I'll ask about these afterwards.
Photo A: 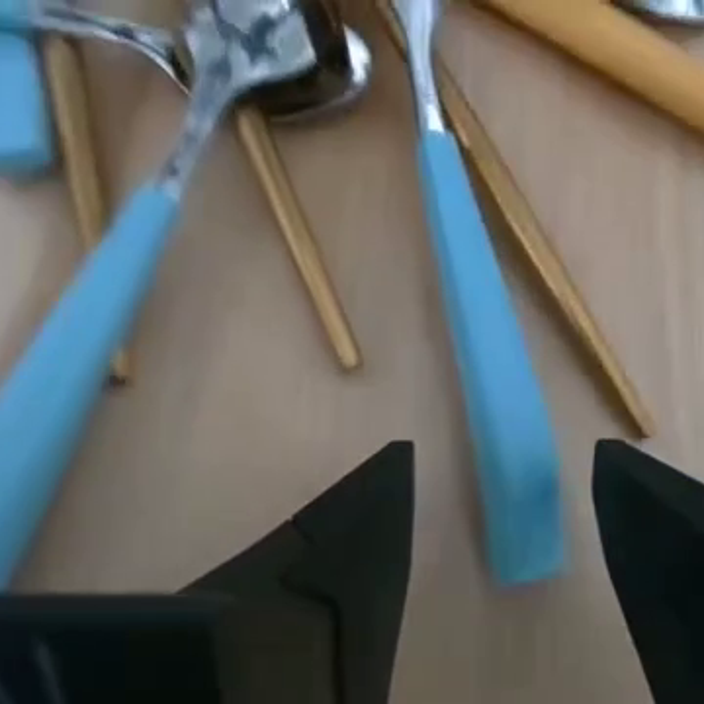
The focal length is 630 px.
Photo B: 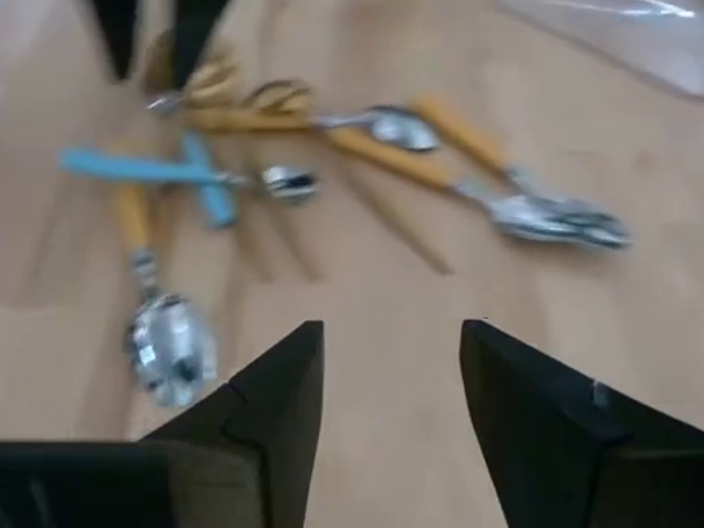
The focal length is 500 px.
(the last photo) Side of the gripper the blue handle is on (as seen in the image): left
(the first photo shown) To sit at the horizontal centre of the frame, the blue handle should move left.
